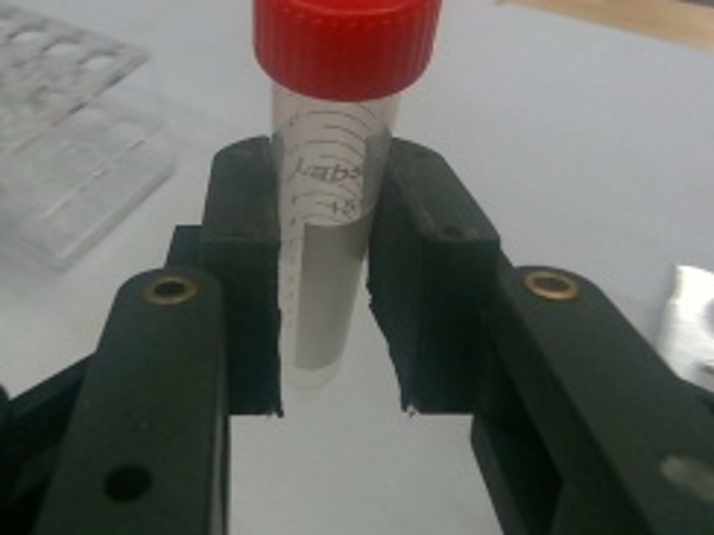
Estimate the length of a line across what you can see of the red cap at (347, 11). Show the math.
True size ≈ 1.9 cm
Opposite edges: (256, 11), (437, 11)
Size in pixels = 437 - 256 = 181 px
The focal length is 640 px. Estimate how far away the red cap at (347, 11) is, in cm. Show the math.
Depth = focal length · true size / size in pixels = 640 · 1.9 / 181 = 6.7 cm
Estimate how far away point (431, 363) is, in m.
0.081
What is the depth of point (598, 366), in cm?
5.9
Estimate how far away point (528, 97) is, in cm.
35.9
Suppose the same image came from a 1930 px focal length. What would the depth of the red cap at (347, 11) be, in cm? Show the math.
Depth = focal length · true size / size in pixels = 1930 · 1.9 / 181 = 20.3 cm
